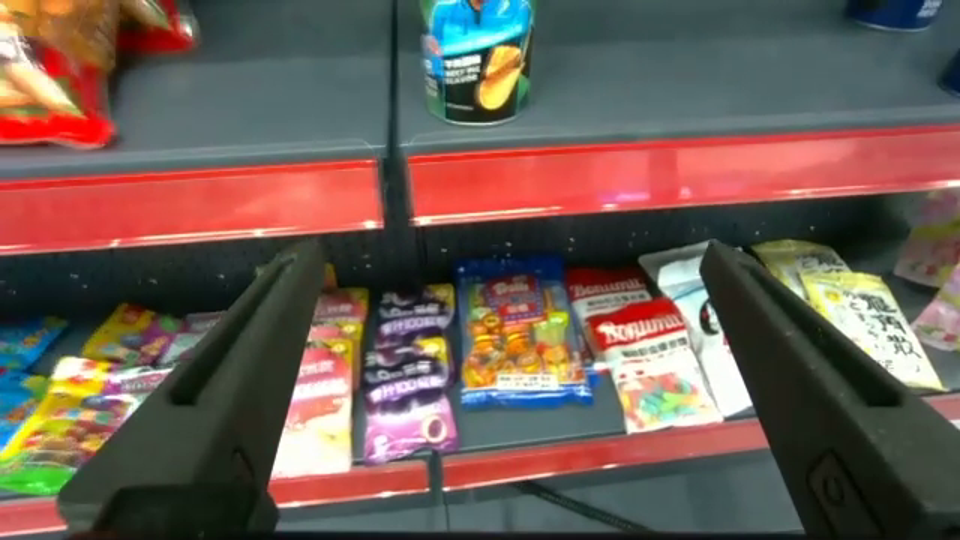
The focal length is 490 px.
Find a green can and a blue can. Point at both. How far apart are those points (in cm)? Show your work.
Green can: pixel (477, 36), depth: about 25.0 cm
Blue can: pixel (951, 75), depth: about 32.8 cm
Difference in the image plane: about 32.2 cm
Depth difference = 32.8 - 25.0 = 7.8 cm
Straight-line distance = sqrt(difference in the image plane^2 + depth difference^2) = sqrt(32.2^2 + 7.8^2) = 33.1 cm
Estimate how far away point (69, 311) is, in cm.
69.8
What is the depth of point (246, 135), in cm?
27.4
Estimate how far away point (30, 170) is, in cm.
25.4
